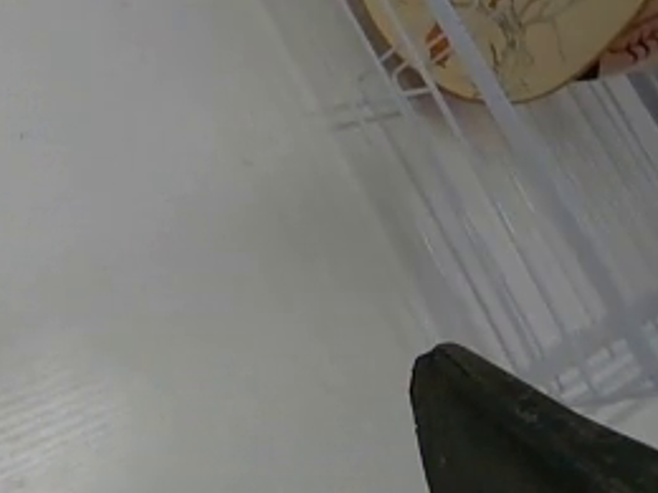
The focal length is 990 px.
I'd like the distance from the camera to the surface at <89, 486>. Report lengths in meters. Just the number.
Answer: 0.384
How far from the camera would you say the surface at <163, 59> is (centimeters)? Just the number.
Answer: 51.8
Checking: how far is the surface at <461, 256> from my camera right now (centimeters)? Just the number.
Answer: 60.0
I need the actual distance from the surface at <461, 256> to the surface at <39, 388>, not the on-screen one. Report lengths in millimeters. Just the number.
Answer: 290
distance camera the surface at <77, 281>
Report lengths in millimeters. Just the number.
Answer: 423
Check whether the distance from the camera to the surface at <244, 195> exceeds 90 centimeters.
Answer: no
